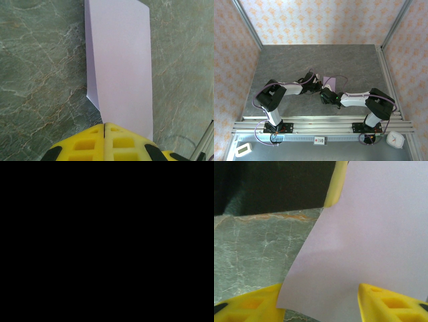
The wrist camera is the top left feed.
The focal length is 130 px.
jaw tip to the lilac sheet at (x=120, y=60) distance (metres): 0.068
